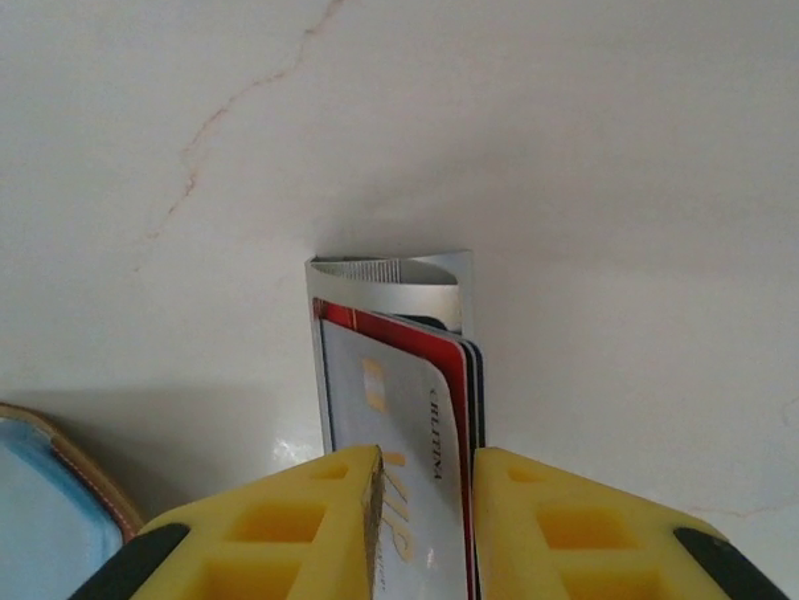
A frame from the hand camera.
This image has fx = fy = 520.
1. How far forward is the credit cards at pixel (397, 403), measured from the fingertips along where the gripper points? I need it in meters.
0.015 m
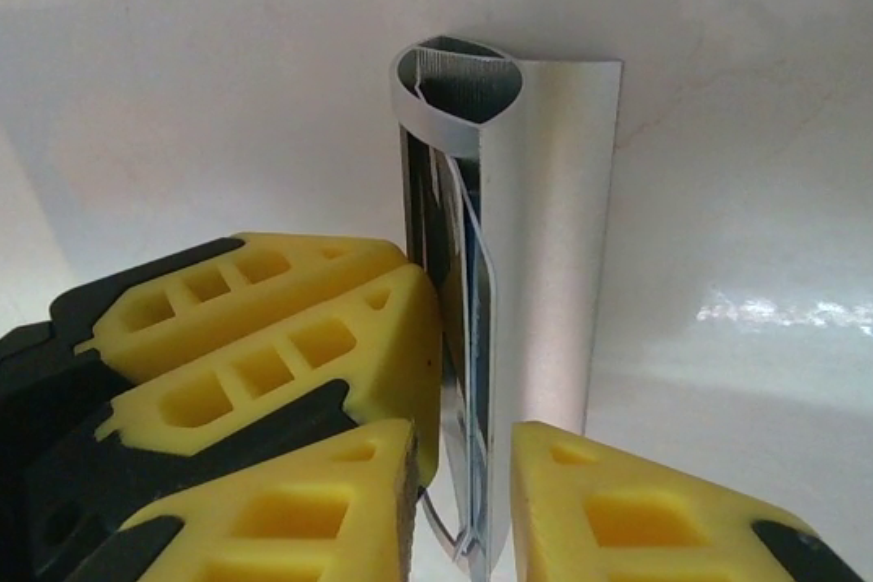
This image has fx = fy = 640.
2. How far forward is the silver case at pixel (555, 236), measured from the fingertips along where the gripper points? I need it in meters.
0.045 m
